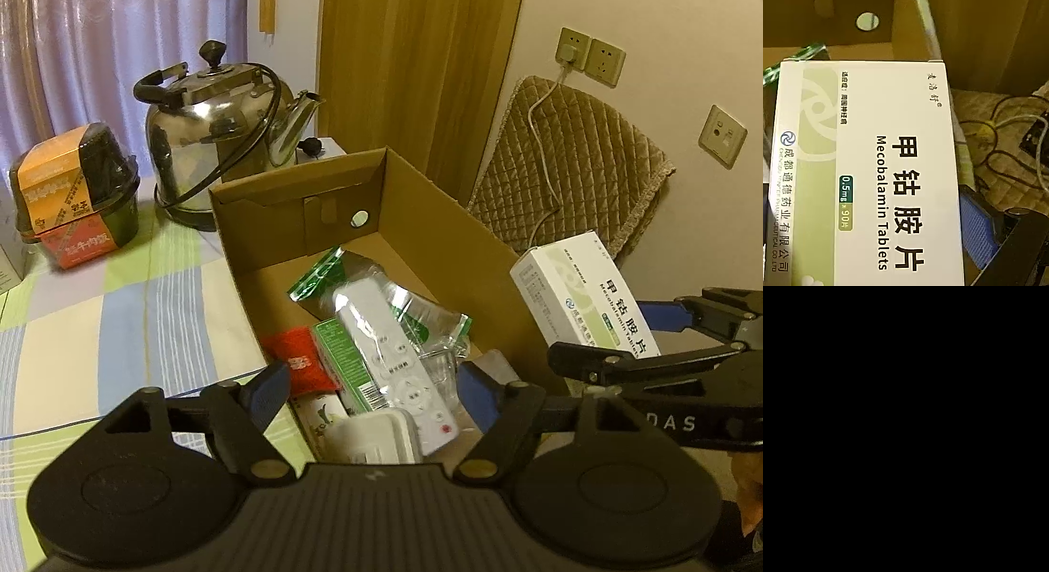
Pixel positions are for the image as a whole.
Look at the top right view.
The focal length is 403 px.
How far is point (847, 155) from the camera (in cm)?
13.5
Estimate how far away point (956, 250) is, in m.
0.120
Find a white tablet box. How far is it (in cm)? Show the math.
Pixel: (865, 176)
Edges: (770, 179), (958, 187)
Size in pixels = √((958 - 770)² + (187 - 179)²) = 188 px
Real size ≈ 6.3 cm
Distance from the camera = focal length × real size / size in pixels = 403 × 6.3 / 188 = 13.5 cm
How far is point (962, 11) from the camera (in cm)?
82.1
